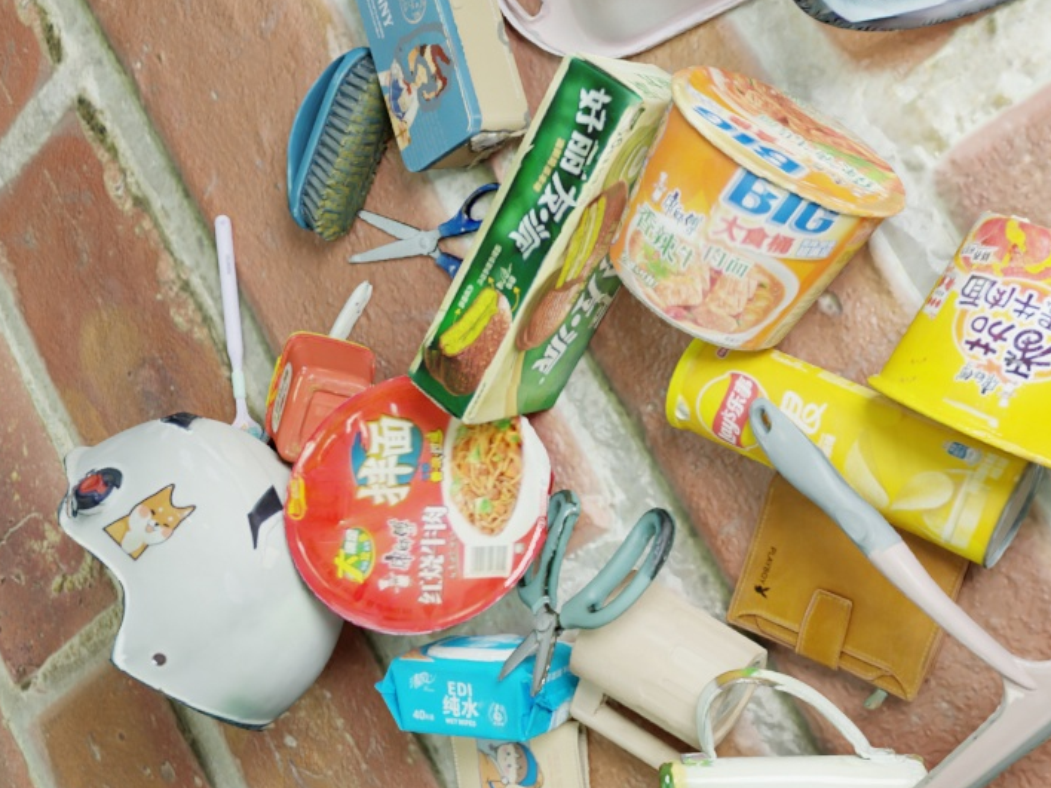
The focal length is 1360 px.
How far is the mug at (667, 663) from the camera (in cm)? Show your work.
Edges: (578, 630), (732, 726)
Actual size parallel to the image plane ≈ 12.2 cm
Size in pixels = √((732 − 578)² + (726 − 630)²) = 181 px
Depth = focal length × actual size ÷ size in pixels = 1360 × 12.2 ÷ 181 = 91.7 cm
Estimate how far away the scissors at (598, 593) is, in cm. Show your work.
Edges: (569, 490), (501, 680)
Actual size parallel to the image plane ≈ 13.3 cm
Size in pixels = √((569 − 501)² + (680 − 490)²) = 202 px
Depth = focal length × actual size ÷ size in pixels = 1360 × 13.3 ÷ 202 = 89.5 cm
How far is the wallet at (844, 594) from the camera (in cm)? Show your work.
Edges: (745, 557), (937, 643)
Actual size parallel to the image plane ≈ 13.2 cm
Size in pixels = √((937 − 745)² + (643 − 557)²) = 210 px
Depth = focal length × actual size ÷ size in pixels = 1360 × 13.2 ÷ 210 = 85.5 cm
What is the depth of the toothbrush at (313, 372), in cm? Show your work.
Edges: (368, 281), (287, 463)
Actual size parallel to the image plane ≈ 16.0 cm
Size in pixels = √((368 − 287)² + (463 − 281)²) = 199 px
Depth = focal length × actual size ÷ size in pixels = 1360 × 16.0 ÷ 199 = 109.3 cm
